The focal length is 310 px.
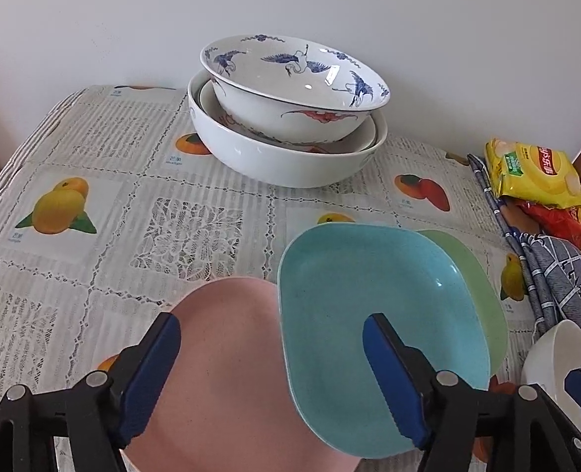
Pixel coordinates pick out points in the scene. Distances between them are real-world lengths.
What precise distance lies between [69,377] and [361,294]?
20.4 cm

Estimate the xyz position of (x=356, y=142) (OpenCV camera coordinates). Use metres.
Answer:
(0.062, -0.087, 0.271)

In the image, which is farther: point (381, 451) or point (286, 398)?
point (286, 398)

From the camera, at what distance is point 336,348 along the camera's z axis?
17.4 cm

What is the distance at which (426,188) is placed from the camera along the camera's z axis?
0.355 metres

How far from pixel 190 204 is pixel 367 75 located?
8.92 inches

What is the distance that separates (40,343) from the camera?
0.147 meters

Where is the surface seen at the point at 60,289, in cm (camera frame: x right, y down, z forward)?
(-16.8, 3.9, 17.5)

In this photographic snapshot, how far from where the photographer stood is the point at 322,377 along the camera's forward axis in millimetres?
157

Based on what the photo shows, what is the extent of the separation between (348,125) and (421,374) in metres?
0.208

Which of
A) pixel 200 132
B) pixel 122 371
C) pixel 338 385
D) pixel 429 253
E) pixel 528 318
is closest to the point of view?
pixel 122 371

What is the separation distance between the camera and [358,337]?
0.599 feet

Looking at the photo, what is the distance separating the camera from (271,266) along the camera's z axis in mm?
230

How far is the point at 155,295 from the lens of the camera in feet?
0.639

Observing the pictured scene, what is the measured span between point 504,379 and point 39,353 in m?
0.392

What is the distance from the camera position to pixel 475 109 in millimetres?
395

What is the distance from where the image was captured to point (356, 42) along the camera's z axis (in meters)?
0.329

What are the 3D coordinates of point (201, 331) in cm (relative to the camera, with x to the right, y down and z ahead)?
(-5.5, 5.9, 17.8)

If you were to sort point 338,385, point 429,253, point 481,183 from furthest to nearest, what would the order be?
1. point 481,183
2. point 429,253
3. point 338,385

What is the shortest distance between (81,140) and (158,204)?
0.473ft

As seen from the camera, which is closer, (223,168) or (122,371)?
(122,371)

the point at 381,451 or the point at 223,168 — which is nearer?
the point at 381,451

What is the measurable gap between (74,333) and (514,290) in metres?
0.438
